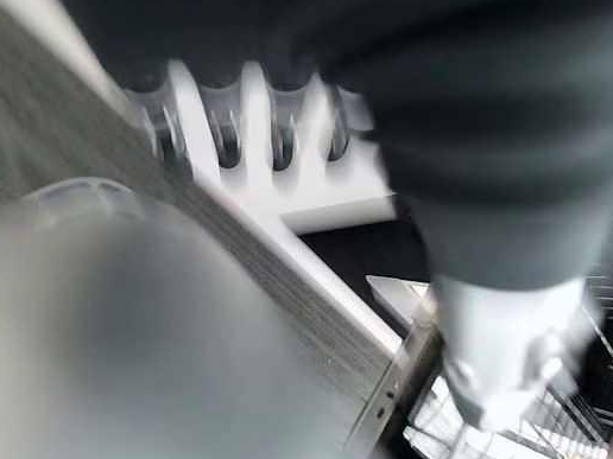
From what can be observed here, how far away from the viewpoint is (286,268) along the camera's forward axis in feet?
2.470

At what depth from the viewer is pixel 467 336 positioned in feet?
0.656

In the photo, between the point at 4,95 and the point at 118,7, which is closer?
the point at 118,7

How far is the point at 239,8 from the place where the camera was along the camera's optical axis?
6.5 cm

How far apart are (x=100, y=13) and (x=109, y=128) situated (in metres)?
0.607

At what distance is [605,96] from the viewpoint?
5.9 centimetres

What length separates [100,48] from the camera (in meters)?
0.080

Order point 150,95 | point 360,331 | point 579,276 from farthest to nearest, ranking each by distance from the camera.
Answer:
point 360,331
point 579,276
point 150,95

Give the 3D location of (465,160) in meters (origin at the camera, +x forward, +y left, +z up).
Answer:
(0.076, -0.031, 0.014)

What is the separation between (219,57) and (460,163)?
54mm

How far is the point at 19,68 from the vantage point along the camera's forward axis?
537 millimetres

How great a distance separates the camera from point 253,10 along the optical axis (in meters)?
0.064

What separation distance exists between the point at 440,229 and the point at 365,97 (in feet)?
0.297

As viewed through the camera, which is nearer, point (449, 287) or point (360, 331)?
point (449, 287)

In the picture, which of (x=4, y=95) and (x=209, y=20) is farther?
(x=4, y=95)

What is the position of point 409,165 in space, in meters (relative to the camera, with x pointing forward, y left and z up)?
(0.087, -0.023, 0.015)

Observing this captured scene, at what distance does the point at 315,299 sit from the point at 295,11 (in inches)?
29.43

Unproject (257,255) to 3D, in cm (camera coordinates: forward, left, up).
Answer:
(71.9, 9.8, -5.1)

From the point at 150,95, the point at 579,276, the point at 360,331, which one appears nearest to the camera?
the point at 150,95

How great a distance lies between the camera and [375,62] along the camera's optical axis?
66 millimetres

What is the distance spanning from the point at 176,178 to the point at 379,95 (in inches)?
24.65

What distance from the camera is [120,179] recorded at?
0.596 meters
